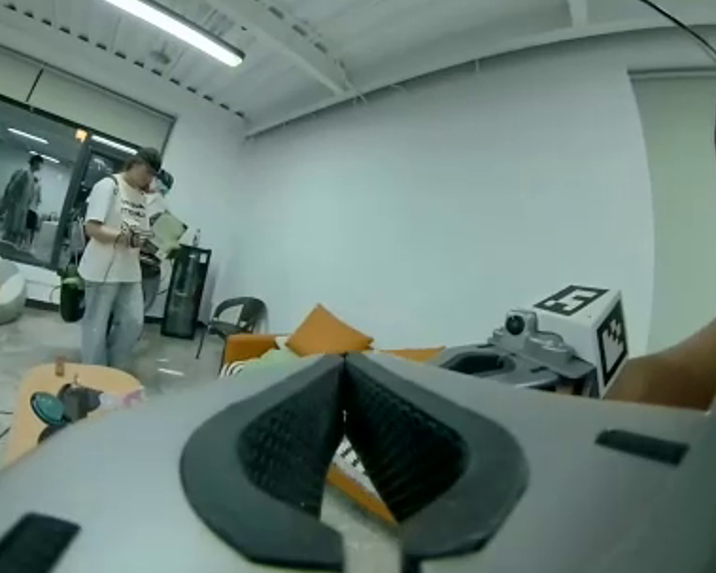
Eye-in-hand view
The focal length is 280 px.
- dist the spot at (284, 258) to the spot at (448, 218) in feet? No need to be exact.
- Approximately 5 feet.
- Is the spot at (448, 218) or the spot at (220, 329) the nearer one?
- The spot at (448, 218) is closer to the camera.
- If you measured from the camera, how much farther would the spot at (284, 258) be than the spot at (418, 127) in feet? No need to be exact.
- 3 feet more distance.
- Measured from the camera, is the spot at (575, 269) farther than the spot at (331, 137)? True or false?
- False
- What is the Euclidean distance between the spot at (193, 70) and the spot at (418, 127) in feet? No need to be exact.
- About 8 feet, straight-line.
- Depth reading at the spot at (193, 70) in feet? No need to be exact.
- That's 7 feet.
